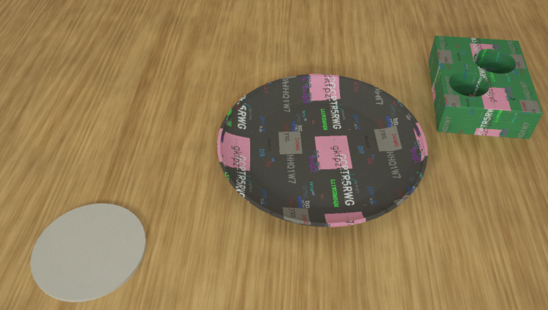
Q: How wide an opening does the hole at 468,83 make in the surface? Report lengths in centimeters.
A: 4.3
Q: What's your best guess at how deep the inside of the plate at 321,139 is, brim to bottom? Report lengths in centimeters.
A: 1.7
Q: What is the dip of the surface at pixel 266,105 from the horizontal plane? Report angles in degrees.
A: 20
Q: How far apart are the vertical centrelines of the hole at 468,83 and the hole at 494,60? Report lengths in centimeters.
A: 5.8
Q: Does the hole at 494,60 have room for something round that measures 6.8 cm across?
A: No
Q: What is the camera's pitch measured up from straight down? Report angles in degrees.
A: 42
